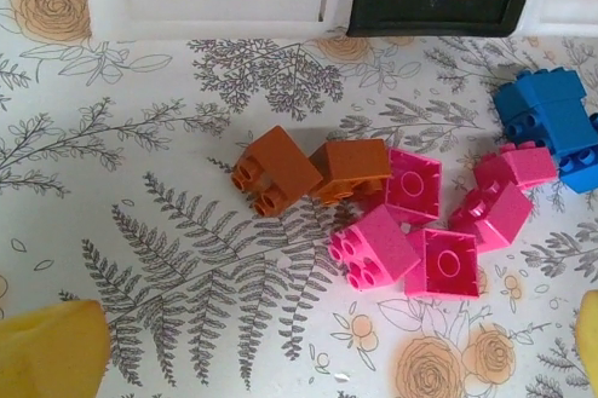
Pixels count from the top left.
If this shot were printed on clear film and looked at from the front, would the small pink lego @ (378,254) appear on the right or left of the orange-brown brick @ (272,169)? right
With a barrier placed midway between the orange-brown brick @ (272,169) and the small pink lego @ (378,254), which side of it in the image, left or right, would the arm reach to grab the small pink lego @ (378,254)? right
